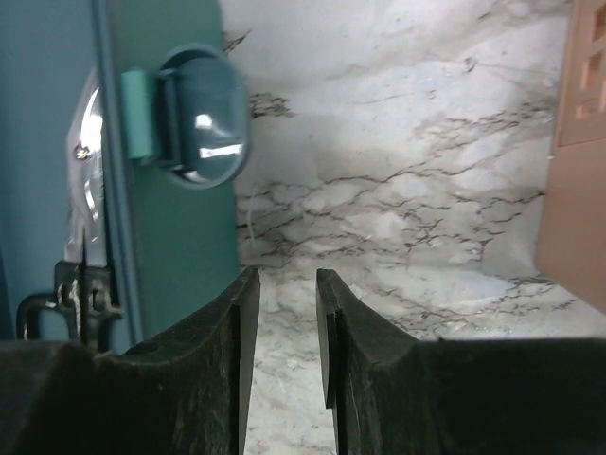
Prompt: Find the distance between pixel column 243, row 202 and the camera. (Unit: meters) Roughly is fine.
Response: The depth is 0.24 meters.

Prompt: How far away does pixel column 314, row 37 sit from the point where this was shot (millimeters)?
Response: Depth: 218 millimeters.

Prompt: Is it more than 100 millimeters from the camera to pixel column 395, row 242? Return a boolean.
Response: true

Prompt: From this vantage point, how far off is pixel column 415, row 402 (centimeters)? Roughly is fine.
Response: Around 4 centimeters.

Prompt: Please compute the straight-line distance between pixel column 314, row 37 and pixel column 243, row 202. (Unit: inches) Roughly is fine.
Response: Around 4 inches, point to point.

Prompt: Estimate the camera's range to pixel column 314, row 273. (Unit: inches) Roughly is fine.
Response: Close to 9 inches.

